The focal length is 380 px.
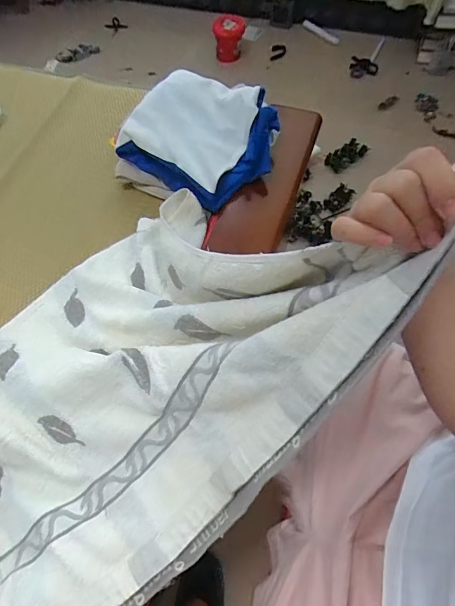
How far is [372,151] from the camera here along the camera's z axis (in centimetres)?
142.6

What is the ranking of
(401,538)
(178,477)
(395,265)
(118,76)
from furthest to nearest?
(118,76) > (178,477) > (401,538) > (395,265)

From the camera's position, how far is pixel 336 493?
44.6 cm

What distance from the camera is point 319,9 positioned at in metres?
1.600

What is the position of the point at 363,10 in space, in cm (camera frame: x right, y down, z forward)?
(51.7, -112.4, 153.6)

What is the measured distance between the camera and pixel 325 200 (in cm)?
127.7

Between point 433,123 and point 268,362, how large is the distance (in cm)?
151.8

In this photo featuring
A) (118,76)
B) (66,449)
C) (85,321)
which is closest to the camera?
(66,449)

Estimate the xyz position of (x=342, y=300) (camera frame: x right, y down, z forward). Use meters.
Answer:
(0.084, -0.001, 0.291)

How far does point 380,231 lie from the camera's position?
0.819 feet

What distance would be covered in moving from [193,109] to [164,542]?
67.8 cm

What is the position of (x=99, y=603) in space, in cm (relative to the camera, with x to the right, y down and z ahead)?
(-14.4, 33.7, 41.0)

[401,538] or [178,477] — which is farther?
[178,477]

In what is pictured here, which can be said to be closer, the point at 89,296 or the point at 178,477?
the point at 178,477

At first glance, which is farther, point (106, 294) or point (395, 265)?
point (106, 294)

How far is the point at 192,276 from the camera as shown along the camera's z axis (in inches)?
17.91

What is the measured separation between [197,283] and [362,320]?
0.219 m

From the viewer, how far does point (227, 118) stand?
68.8cm

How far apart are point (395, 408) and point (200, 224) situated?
419 mm

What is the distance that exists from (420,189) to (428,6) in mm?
1855

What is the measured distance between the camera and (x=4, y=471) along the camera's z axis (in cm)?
49.7

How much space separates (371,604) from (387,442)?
15.7cm

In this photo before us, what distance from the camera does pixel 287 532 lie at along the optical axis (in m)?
0.485
